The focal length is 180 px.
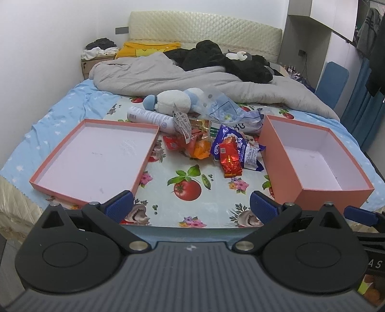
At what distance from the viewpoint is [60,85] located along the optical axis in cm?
127.7

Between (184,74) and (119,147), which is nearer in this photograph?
(119,147)

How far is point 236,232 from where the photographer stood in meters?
0.35

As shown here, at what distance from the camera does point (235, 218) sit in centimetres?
38.4

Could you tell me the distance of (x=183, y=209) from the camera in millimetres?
394

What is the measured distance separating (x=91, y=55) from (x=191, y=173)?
72.05 inches

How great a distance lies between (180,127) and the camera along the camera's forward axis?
48.1cm

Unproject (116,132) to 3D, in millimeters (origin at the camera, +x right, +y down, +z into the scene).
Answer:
(-268, -64, 597)

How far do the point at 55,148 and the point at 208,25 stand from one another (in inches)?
77.29

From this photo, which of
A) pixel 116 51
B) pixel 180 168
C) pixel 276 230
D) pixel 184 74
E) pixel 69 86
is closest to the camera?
pixel 276 230

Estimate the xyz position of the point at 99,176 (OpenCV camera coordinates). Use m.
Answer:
(-0.250, 0.070, 0.433)

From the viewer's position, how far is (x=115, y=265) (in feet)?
0.15

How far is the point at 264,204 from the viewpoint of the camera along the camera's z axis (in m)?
0.11

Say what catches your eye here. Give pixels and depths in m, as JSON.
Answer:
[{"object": "deep salmon-pink cardboard box", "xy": [334, 195], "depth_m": 0.312}, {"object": "shallow salmon-pink cardboard lid", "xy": [72, 182], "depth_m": 0.401}]

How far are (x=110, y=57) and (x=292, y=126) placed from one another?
1.81 meters

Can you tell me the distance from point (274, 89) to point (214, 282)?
3.442ft

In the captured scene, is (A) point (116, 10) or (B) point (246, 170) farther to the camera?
(A) point (116, 10)

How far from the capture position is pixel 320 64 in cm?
151.9
